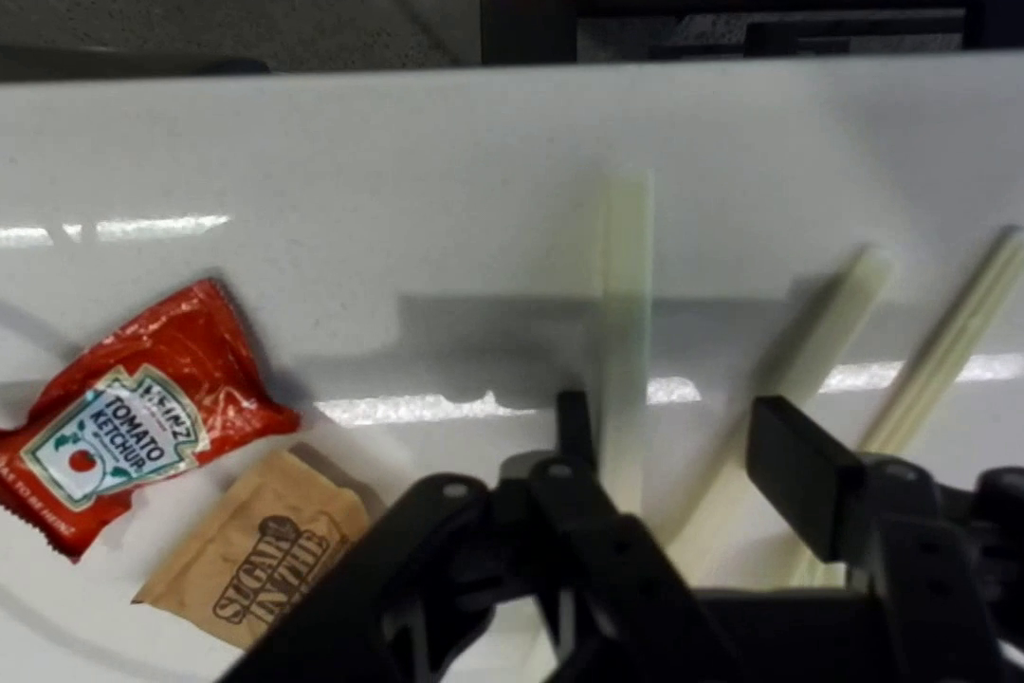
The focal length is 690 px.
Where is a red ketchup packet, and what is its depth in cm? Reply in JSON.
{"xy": [128, 417], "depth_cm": 15.2}
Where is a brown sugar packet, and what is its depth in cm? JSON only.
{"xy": [266, 551], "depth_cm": 16.7}
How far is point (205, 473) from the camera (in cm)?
16.4
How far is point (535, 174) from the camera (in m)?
0.148
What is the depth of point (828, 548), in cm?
12.9
